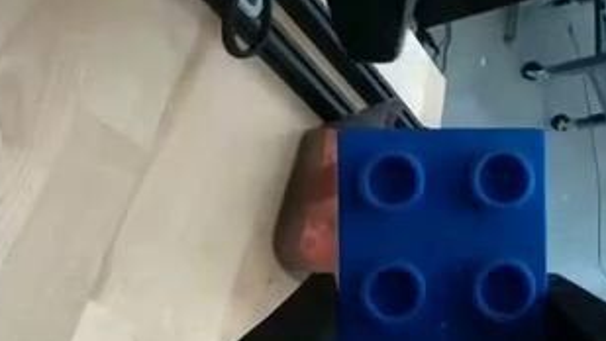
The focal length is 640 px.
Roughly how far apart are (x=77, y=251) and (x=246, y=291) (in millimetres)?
128

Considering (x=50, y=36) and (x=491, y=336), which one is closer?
(x=491, y=336)

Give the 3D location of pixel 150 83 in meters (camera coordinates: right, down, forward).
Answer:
(-0.090, -0.052, 0.398)

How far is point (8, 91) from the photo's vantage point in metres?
0.328

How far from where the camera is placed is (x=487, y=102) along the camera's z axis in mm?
3159

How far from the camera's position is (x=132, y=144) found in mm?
381

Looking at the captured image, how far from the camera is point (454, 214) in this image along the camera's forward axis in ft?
0.300

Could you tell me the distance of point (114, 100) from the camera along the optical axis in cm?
37.6

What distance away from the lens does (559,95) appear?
393.0 centimetres

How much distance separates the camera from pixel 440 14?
2.600 metres

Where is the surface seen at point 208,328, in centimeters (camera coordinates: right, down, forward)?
(-5.8, 10.0, 40.7)

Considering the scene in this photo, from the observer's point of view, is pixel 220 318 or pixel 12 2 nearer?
pixel 12 2

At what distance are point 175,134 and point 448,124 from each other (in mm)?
2456

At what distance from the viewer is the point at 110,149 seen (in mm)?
369

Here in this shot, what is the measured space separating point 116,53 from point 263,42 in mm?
111

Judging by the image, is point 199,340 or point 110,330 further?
point 199,340

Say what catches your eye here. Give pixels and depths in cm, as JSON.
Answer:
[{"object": "blue block", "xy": [444, 324], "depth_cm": 9.1}]

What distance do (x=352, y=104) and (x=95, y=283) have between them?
0.268 meters
